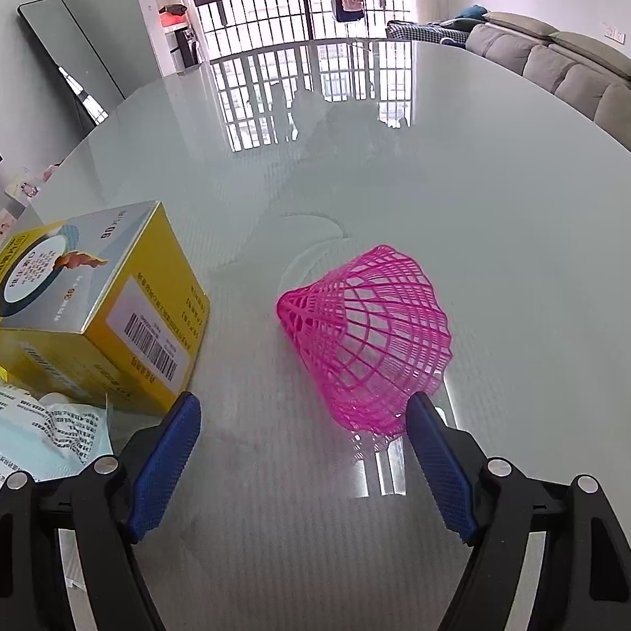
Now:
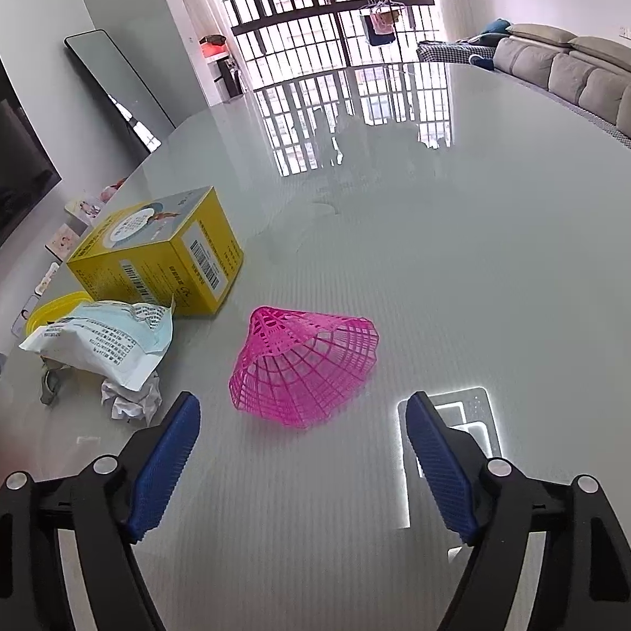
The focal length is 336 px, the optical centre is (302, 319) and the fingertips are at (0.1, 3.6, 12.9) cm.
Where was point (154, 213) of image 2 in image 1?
[65, 251]
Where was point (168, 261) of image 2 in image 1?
[87, 356]
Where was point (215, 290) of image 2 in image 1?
[173, 380]
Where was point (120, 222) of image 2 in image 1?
[21, 258]
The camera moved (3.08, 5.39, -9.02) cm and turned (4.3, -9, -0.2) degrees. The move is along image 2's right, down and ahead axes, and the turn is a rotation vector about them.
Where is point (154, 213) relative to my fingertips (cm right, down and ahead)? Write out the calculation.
In image 1: (65, 251)
Lens distortion: significant, but it mostly cancels in the depth
Corrected for the turn = (65, 251) rotated by (-4.3, 9, 0.2) degrees = (139, 281)
Parallax in y = 281 - 213 = 68 px
Pixels from centre = 281 - 319 = -38 px
Depth = (focal length * move down - pixels from centre * move ahead) / parallax = (336 * 5.39 - (-38) * (-9.02)) / 68 = (1811.04 - 342.76) / 68 = 1468.28 / 68 = 21.6 cm
Right of the camera ~ -10.6 cm
Down from the camera ~ -7.6 cm
Offset = (right, down, depth) - fingertips = (-10.6, -7.6, 21.6) - (0.1, 3.6, 12.9) = (-10.7, -11.2, 8.7) cm
Between the fingers? no
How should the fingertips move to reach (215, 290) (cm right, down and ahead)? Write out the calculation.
In image 1: (173, 380)
Lens distortion: small
Corrected for the turn = (173, 380) rotated by (-4.3, 9, 0.2) degrees = (229, 403)
Parallax in y = 403 - 290 = 113 px
Pixels from centre = 403 - 319 = 84 px
Depth = (focal length * move down - pixels from centre * move ahead) / parallax = (336 * 5.39 - 84 * (-9.02)) / 113 = (1811.04 - (-757.68)) / 113 = 2568.72 / 113 = 22.7 cm
Right of the camera = (x - centre x) * depth / focal length = (215 - 302) * 22.7 / 336 = -5.9 cm
Down from the camera = (y - centre y) * depth / focal length = (290 - 319) * 22.7 / 336 = -2.0 cm
Offset = (right, down, depth) - fingertips = (-5.9, -2.0, 22.7) - (0.1, 3.6, 12.9) = (-6.0, -5.6, 9.8) cm
Between the fingers? no
